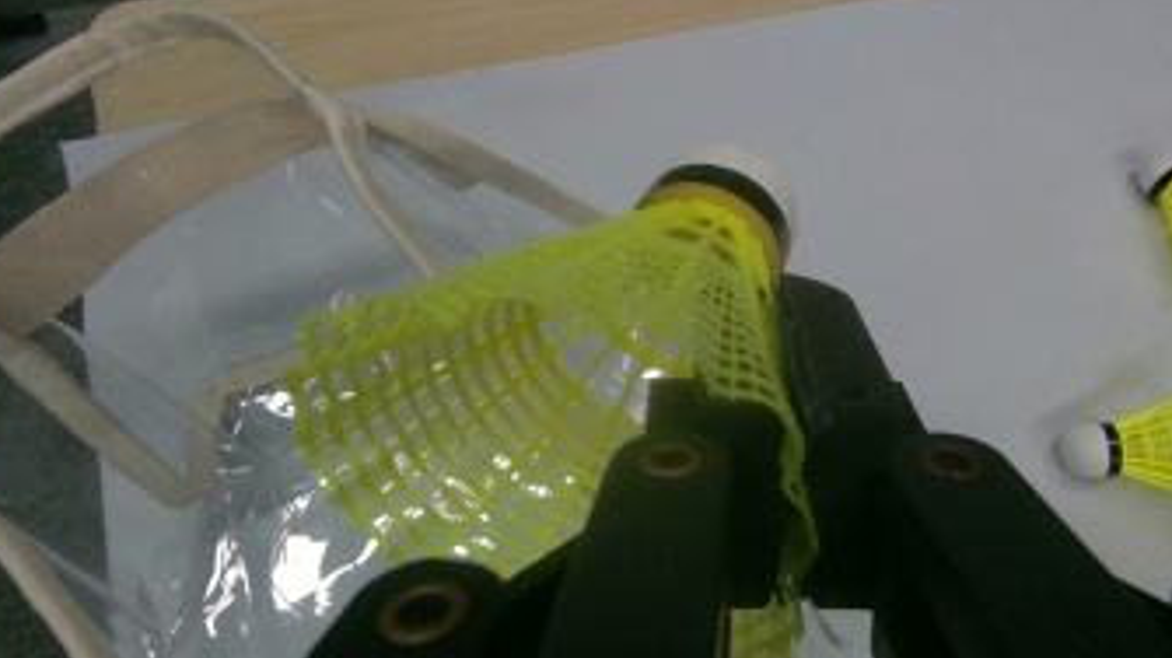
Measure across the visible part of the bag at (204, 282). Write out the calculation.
Actual size ≈ 12.3 cm
Edge pixels: (19, 586), (321, 90)
Apparent size = √((321 − 19)² + (586 − 90)²) = 581 px
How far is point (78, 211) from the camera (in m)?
0.235
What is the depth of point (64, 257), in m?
0.230
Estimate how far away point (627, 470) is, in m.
0.072
